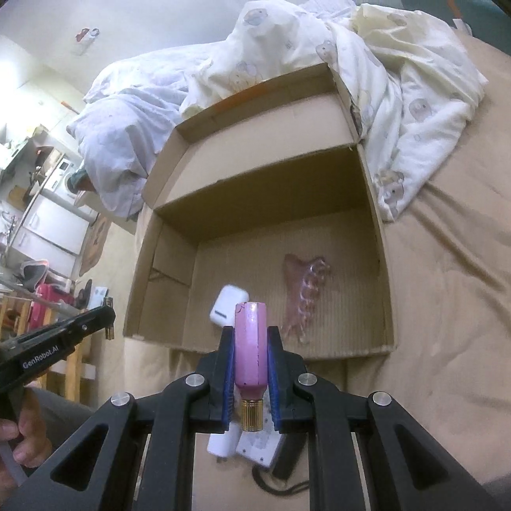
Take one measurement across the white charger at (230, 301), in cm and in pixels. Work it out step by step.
Actual span ≈ 5.4 cm
Edge pixels: (218, 325), (238, 288)
Span in the image = √((238 − 218)² + (325 − 288)²) = 42 px
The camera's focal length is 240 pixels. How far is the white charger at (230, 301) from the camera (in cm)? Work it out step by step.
Distance = focal length × actual span / span in the image = 240 × 5.4 / 42 = 30.9 cm
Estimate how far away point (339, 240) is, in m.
0.276
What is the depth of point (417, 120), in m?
0.232
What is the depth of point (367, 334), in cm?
22.3
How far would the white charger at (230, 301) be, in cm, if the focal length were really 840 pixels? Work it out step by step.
Distance = focal length × actual span / span in the image = 840 × 5.4 / 42 = 108.0 cm
